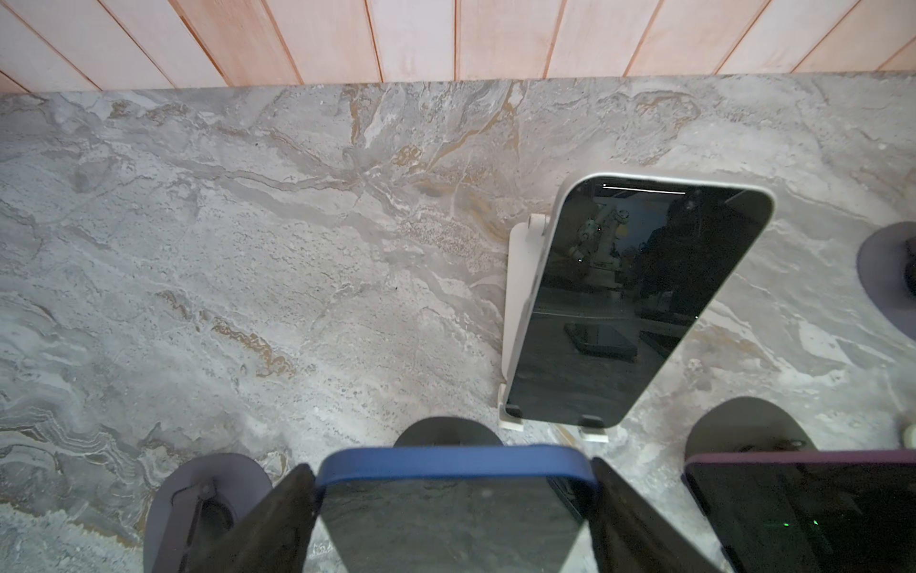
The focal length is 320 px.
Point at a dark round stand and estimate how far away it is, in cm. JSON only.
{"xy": [443, 430], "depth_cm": 21.2}
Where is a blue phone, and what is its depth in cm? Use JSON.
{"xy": [411, 496], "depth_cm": 8.0}
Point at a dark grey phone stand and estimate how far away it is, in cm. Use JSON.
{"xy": [745, 424], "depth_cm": 20.6}
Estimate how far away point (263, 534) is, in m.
0.069
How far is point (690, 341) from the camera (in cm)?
22.2
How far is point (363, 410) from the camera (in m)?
0.217
